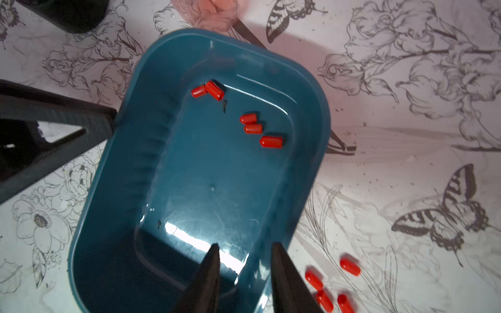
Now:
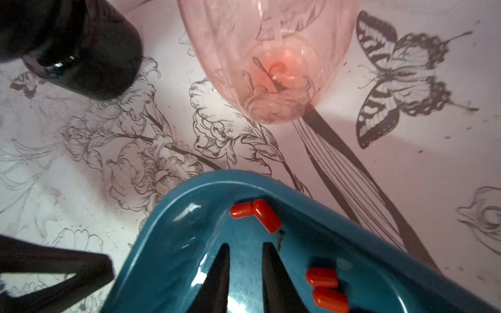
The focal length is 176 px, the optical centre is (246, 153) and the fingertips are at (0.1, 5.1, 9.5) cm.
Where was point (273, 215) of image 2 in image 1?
[218, 90]
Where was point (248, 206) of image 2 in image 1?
[202, 87]
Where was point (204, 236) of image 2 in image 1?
[175, 111]
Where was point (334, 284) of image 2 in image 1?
[255, 120]
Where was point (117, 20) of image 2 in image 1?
out of view
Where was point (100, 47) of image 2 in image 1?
out of view
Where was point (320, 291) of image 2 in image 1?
[247, 124]
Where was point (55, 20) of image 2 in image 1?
out of view
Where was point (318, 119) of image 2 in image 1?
[243, 28]
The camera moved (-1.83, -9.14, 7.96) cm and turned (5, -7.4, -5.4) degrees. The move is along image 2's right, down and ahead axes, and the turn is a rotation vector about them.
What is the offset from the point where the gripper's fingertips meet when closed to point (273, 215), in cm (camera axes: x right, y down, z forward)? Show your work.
In image 1: (218, 90)
Lens distortion: small, but non-square pixels can throw off triangulation
Depth by eye ≈ 12.2 cm
Right of the camera ≈ 1.9 cm
Down from the camera ≈ 4.1 cm
From the fingertips = (right, down, depth) - fingertips = (1.9, 4.1, 12.2) - (0.1, 5.1, 9.5) = (1.8, -1.0, 2.7) cm
Would the fingertips close on that exact spot? no
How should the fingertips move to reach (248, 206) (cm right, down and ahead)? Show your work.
In image 1: (202, 87)
Lens distortion: small, but non-square pixels can throw off triangulation
Depth by eye ≈ 12.9 cm
Right of the camera ≈ 0.2 cm
Down from the camera ≈ 3.6 cm
From the fingertips = (right, down, depth) - fingertips = (0.2, 3.6, 12.9) - (0.1, 5.1, 9.5) = (0.1, -1.5, 3.4) cm
Would the fingertips close on that exact spot? no
